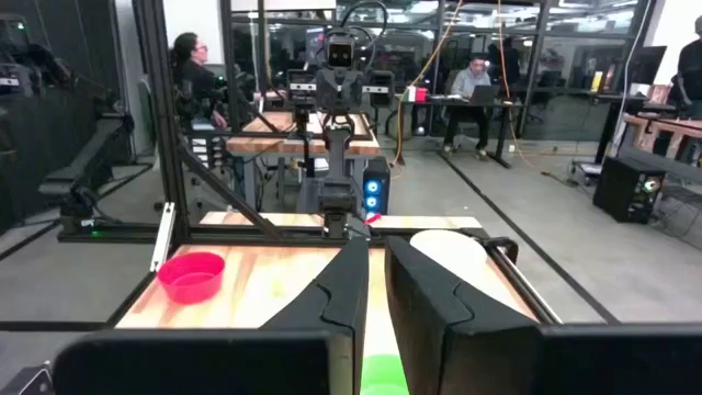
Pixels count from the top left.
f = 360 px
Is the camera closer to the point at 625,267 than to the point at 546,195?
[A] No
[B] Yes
B
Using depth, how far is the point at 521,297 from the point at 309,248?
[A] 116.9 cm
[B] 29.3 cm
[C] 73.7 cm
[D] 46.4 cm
D
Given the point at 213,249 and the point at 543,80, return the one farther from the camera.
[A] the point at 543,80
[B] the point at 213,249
A
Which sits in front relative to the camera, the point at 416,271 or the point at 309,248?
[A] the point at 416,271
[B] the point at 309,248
A
